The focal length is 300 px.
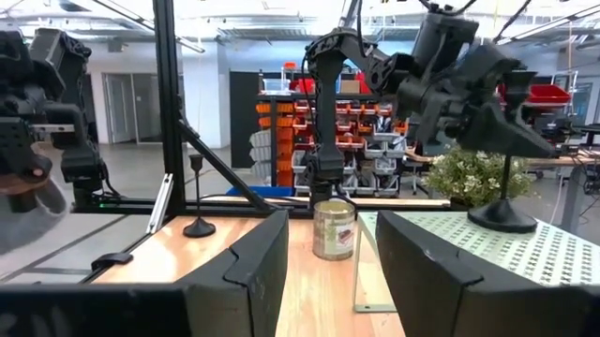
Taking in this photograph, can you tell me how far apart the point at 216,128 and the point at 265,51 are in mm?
1507

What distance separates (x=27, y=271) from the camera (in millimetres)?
2206

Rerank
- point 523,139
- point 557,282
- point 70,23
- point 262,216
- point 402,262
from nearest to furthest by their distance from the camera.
point 402,262 < point 557,282 < point 523,139 < point 262,216 < point 70,23

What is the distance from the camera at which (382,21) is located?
4.441 meters

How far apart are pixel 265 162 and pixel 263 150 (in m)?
0.127

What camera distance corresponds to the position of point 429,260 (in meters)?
0.069

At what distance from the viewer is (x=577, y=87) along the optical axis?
4046 millimetres

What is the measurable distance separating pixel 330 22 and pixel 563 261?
188.36 inches

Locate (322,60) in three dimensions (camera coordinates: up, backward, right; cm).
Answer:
(23.8, -66.0, 4.6)

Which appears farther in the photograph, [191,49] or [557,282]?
[191,49]

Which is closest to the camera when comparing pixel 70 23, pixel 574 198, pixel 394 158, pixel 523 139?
pixel 523 139

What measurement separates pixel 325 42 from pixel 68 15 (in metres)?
5.194

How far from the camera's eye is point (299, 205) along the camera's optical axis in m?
0.803

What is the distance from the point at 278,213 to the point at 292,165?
279.7 cm

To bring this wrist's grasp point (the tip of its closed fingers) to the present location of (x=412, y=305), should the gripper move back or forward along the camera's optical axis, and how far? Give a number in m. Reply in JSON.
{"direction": "back", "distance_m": 0.030}

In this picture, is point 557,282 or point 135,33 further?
point 135,33

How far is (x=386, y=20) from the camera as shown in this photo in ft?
14.670

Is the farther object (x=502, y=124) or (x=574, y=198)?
(x=574, y=198)

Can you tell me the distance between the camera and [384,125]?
2.338 meters

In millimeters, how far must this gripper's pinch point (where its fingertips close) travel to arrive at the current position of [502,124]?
305

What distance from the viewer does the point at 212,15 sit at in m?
4.479

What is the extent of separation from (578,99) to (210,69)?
5.348m

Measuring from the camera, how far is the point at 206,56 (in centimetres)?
491.6

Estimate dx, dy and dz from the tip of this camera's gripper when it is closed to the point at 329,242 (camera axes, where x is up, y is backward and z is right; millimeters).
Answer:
(-116, -450, 42)

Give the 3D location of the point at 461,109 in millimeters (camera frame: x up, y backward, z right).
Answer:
(66, -330, 176)

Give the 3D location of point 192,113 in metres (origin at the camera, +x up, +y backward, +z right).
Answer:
(0.935, -5.049, -1.804)

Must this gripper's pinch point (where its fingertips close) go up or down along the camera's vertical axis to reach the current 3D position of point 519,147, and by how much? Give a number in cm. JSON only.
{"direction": "up", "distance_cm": 4.2}
